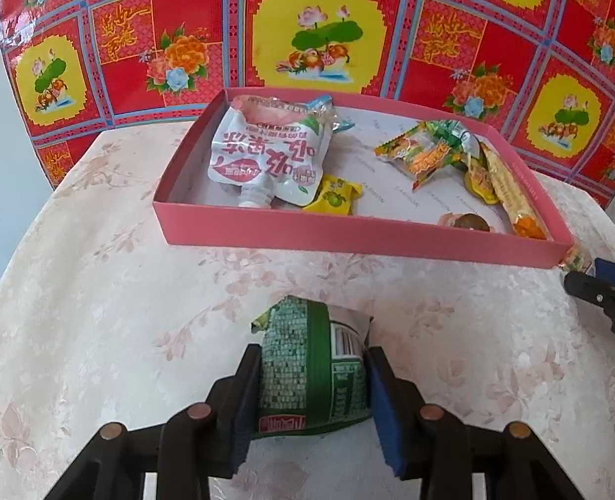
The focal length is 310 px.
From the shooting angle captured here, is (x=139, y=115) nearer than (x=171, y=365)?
No

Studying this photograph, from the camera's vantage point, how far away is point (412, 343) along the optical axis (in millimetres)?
139

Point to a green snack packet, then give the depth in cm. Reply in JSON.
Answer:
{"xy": [312, 366], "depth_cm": 9.4}

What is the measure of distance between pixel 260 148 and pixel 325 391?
135 mm

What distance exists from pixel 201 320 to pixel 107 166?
0.586ft

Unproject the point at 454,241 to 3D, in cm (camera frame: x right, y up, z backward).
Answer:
(8.4, 0.6, -15.9)

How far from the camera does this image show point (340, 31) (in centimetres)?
21.3

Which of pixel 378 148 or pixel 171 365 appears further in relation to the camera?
pixel 378 148

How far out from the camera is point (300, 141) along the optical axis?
174 millimetres

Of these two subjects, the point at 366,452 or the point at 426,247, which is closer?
the point at 366,452

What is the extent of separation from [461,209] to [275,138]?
0.146 meters

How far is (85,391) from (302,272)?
0.430ft

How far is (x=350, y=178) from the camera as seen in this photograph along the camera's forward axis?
8.52 inches

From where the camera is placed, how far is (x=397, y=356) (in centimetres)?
13.4

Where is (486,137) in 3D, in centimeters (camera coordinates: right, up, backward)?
(19.2, 12.6, -27.1)

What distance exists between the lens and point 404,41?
0.702 feet

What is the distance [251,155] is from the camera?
0.171 m

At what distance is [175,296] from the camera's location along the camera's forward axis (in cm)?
14.5

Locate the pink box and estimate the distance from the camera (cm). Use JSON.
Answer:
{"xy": [354, 235], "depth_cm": 15.8}

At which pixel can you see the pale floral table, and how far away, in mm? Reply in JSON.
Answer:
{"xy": [77, 334], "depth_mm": 123}
